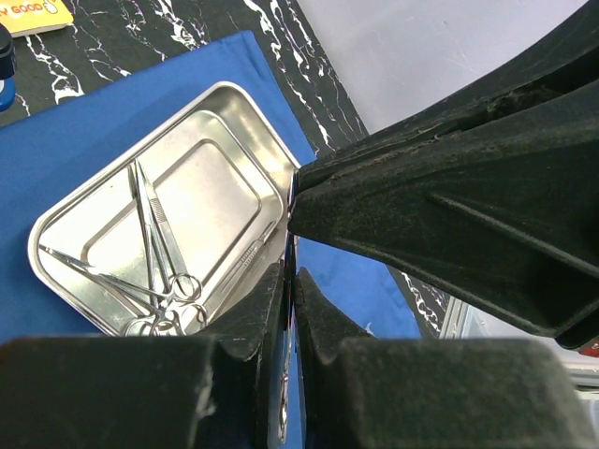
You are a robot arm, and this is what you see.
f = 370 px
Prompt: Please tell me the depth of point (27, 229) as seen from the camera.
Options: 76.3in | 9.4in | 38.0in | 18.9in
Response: 9.4in

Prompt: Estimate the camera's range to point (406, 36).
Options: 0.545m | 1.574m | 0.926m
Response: 0.545m

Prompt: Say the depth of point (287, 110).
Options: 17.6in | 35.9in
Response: 17.6in

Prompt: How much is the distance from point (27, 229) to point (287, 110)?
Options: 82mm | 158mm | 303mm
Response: 303mm

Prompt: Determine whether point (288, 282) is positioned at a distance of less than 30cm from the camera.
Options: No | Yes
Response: Yes

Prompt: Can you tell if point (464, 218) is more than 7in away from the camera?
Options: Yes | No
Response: No

